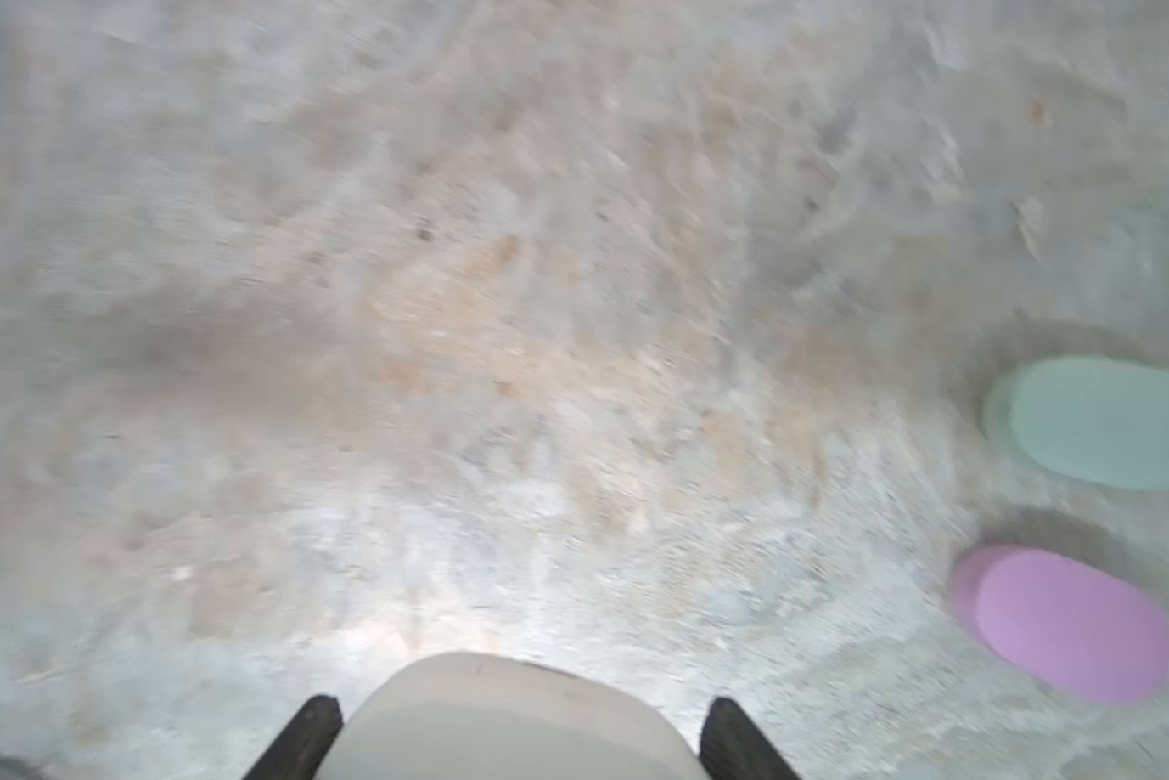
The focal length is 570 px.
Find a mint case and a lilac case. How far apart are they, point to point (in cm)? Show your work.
Mint case: pixel (1105, 421), depth ≈ 20.1 cm
Lilac case: pixel (1064, 624), depth ≈ 20.0 cm
Offset across the image ≈ 6.8 cm
Depth offset = 20.1 - 20.0 = 0.1 cm
Total distance = √(offset across the image² + depth offset²) = √(6.8² + 0.1²) = 6.8 cm
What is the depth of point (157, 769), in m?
0.32
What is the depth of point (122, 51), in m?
0.35
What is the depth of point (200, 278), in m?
0.33
